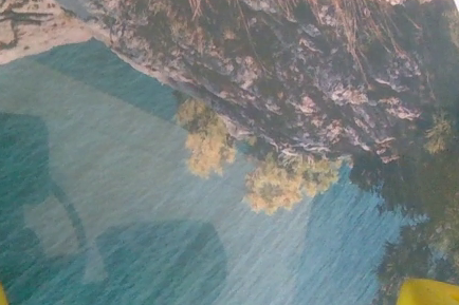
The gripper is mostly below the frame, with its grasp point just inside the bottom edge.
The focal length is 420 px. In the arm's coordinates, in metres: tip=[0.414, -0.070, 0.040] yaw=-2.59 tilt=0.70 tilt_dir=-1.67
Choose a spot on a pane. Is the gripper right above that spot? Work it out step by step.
Pane: pixel (205, 122)
Where the gripper would land: (162, 282)
Gap right in the picture: about 0.013 m
Gap up in the picture: about 0.045 m
Picture right, in the arm's axes = (cos(yaw), sin(yaw)) = (cos(-2.59), sin(-2.59)) = (-0.852, -0.524)
Picture up, in the arm's axes = (-sin(yaw), cos(yaw)) = (0.524, -0.852)
Move = gap right * picture right + gap up * picture up = 0.013 * (-0.852, -0.524) + 0.045 * (0.524, -0.852) = (0.013, -0.045) m
Target = tip + move = (0.414, -0.070) + (0.013, -0.045) = (0.427, -0.115) m
Distance to move = sqrt(0.013^2 + (-0.045)^2) = 0.047 m
Lined up (within 0.02 m)? 0.047 >= 0.02, so no
